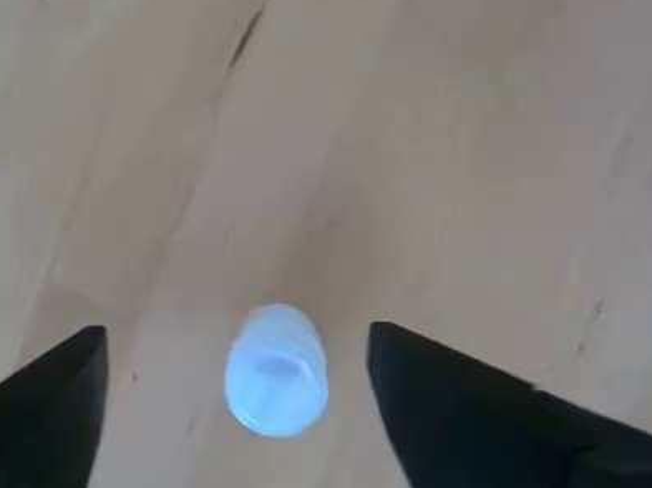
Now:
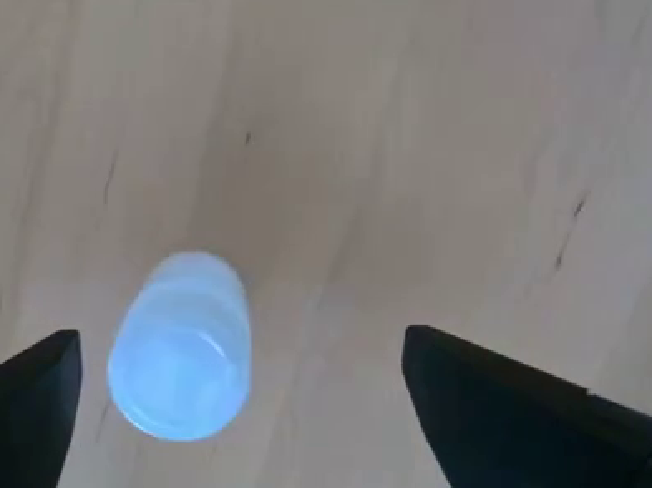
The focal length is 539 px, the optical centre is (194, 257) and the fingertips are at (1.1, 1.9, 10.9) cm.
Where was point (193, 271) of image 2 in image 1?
[282, 317]
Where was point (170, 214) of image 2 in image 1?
[265, 273]
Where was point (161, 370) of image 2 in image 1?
[264, 382]
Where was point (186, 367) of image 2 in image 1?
[280, 383]
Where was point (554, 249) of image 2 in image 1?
[578, 338]
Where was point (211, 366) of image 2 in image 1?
[298, 384]
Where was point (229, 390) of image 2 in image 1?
[310, 403]
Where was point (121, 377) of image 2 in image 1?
[236, 384]
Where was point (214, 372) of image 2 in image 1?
[300, 389]
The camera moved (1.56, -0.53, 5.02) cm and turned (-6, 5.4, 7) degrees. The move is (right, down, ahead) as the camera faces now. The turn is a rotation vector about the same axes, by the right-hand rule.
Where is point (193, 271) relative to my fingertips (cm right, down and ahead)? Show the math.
Same point in image 1: (282, 317)
Lens distortion: small
Without the rotation = (282, 317) rotated by (6, -5.4, -7) degrees = (233, 252)
Shift in x = 233 - 193 = 40 px
Pixels from centre = 233 - 194 = 39 px
Depth = (focal length * move right - pixels from centre * move ahead) / shift = (539 * 1.56 - 39 * 5.02) / 40 = (840.84 - 195.78) / 40 = 645.06 / 40 = 16.1 cm
Right of the camera = (x - centre x) * depth / focal length = (193 - 194) * 16.1 / 539 = 0.0 cm
Down from the camera = (y - centre y) * depth / focal length = (271 - 257) * 16.1 / 539 = 0.4 cm
Offset = (right, down, depth) - fingertips = (0.0, 0.4, 16.1) - (1.1, 1.9, 10.9) = (-1.1, -1.5, 5.2) cm
Is that point where the fingertips would close? no
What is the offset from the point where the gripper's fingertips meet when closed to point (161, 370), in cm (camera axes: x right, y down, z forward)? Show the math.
Same point in image 1: (264, 382)
Lens distortion: small
Without the rotation = (264, 382) rotated by (6, -5.4, -7) degrees = (223, 317)
Shift in x = 223 - 161 = 62 px
Pixels from centre = 223 - 194 = 29 px
Depth = (focal length * move right - pixels from centre * move ahead) / shift = (539 * 1.56 - 29 * 5.02) / 62 = (840.84 - 145.58) / 62 = 695.26 / 62 = 11.2 cm
Right of the camera = (x - centre x) * depth / focal length = (161 - 194) * 11.2 / 539 = -0.7 cm
Down from the camera = (y - centre y) * depth / focal length = (370 - 257) * 11.2 / 539 = 2.3 cm
Offset = (right, down, depth) - fingertips = (-0.7, 2.3, 11.2) - (1.1, 1.9, 10.9) = (-1.8, 0.4, 0.3) cm
Is that point where the fingertips would close? yes
